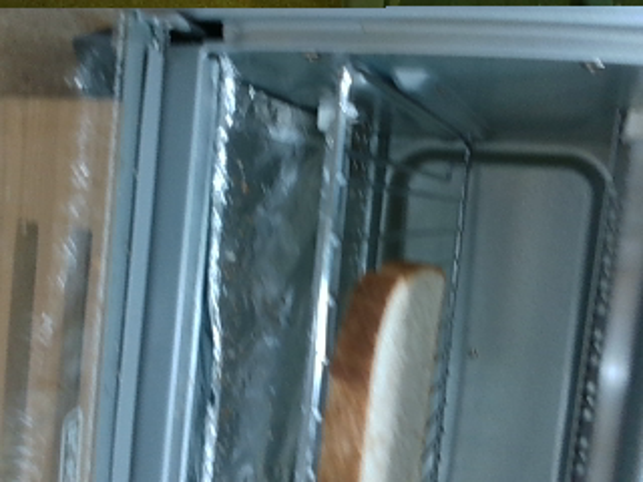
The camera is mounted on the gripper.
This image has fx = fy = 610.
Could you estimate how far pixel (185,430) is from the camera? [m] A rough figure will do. It's about 0.20 metres away.
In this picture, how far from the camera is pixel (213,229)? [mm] Somewhere near 201 millimetres.
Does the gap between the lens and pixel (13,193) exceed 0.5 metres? No
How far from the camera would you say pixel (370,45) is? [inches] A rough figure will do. 7 inches, roughly.
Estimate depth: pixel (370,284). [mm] I'd estimate 191 millimetres.
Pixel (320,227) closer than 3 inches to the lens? No
